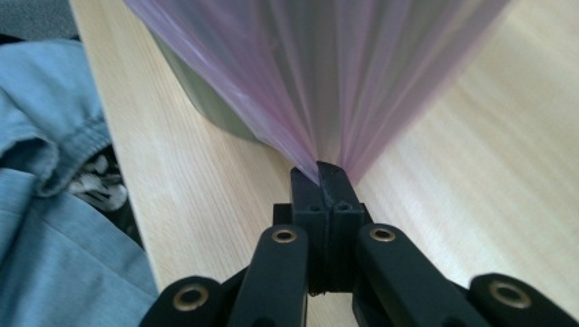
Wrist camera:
1. Which is the more distant of pixel [83, 194] and pixel [520, 226]?
Pixel [83, 194] is the farther one.
2. Judge whether pixel [123, 60] lies more than 41 centimetres away from the camera.
Nope
3. If I'm looking through this camera, how far away is pixel [440, 202]?
It's roughly 17.5 centimetres from the lens.
4. Pixel [19, 235] is less than 30 centimetres from camera, true?
Yep
